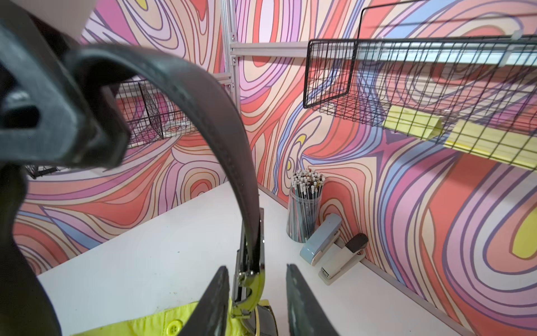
Q: Tell me how far into the scene the stapler at (325, 236) sits, measured from the camera. Give it in mm. Just the number.
A: 494
Q: Check the length of the stapler at (325, 236). Give it in mm. Just the number.
A: 150
